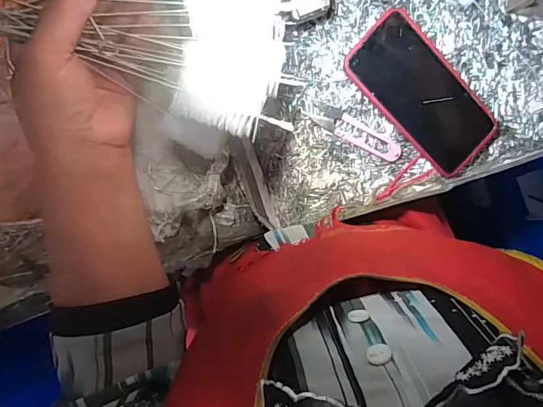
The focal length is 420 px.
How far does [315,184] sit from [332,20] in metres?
0.15

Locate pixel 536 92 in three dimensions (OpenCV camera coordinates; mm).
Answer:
(281, -118, 417)

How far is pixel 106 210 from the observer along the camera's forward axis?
0.29 metres

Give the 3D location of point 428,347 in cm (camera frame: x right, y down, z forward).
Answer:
(7.9, 7.2, 20.2)

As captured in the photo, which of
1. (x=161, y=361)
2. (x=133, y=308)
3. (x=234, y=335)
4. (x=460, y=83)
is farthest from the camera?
(x=460, y=83)

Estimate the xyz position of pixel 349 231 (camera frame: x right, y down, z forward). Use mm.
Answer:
(67, 25, 354)

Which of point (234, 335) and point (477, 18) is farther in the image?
point (477, 18)

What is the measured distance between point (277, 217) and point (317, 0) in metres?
0.20

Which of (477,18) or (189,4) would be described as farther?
(477,18)

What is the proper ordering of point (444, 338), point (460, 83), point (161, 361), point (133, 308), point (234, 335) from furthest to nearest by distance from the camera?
1. point (460, 83)
2. point (133, 308)
3. point (161, 361)
4. point (234, 335)
5. point (444, 338)

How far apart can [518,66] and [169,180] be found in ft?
1.23

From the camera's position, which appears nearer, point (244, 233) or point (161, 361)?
point (161, 361)

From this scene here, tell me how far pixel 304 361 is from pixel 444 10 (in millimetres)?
363

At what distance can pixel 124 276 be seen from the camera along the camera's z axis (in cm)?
30.0

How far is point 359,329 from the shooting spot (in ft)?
0.76

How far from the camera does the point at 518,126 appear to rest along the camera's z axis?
1.378ft

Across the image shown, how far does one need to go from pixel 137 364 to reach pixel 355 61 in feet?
1.00

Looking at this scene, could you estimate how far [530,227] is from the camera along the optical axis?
0.80m

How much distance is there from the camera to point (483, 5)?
40.1 cm

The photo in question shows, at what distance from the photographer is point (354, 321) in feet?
0.78

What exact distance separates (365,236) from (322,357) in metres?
0.14

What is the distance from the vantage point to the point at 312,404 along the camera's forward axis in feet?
0.58

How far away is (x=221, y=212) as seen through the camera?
0.42 meters
